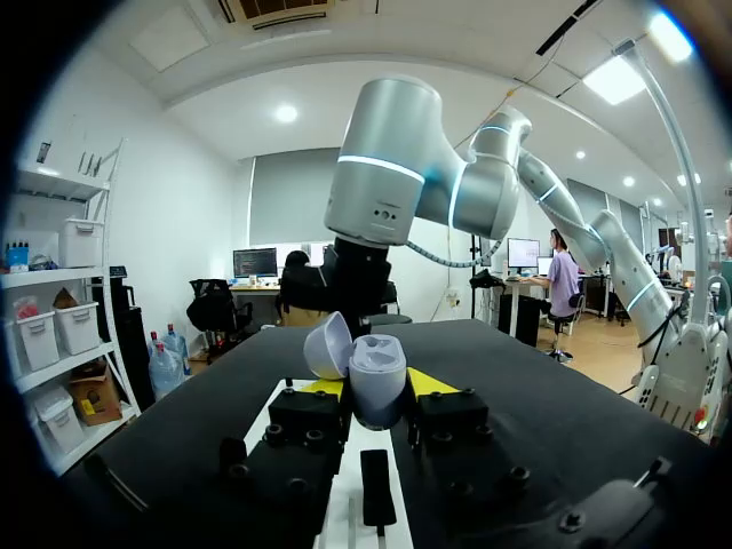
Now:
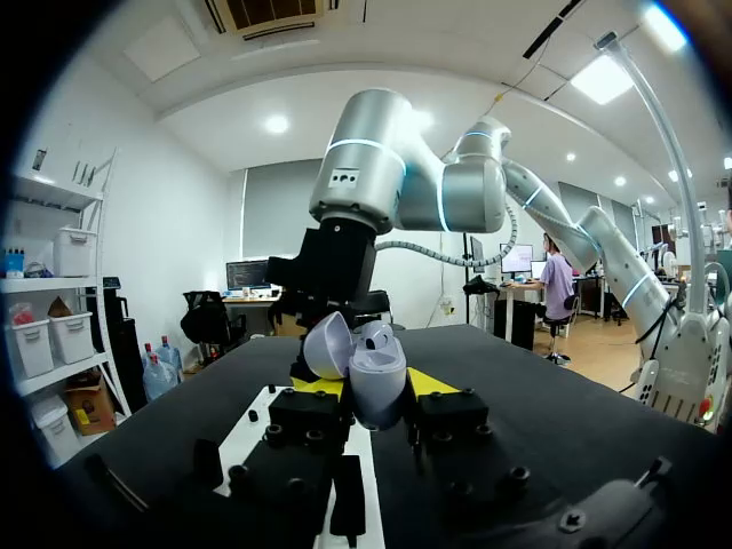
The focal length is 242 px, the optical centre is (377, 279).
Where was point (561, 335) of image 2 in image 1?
[564, 333]
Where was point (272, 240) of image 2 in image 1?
[279, 227]
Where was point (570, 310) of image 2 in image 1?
[574, 308]
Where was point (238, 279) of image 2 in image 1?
[245, 267]
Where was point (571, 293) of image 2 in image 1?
[576, 291]
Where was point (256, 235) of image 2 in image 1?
[263, 222]
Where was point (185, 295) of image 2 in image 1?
[192, 283]
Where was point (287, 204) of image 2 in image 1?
[296, 192]
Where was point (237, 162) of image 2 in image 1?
[245, 151]
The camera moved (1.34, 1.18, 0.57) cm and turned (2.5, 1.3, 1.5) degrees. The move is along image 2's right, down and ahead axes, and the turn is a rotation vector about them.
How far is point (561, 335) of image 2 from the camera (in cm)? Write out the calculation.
Match in image 1: (564, 333)
Lens distortion: too large to triangulate
Estimated depth ≈ 232.5 cm
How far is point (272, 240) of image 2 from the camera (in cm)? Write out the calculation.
Match in image 1: (279, 227)
Lens distortion: too large to triangulate
Estimated depth ≈ 279.0 cm
